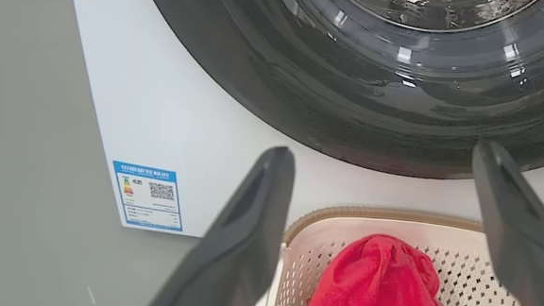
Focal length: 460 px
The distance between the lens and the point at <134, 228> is 26.6 inches.
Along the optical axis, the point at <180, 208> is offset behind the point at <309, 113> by 7.6 inches.
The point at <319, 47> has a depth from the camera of 15.9 inches.
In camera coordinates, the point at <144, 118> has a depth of 21.0 inches.
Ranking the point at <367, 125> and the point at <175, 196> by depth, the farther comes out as the point at <175, 196>.
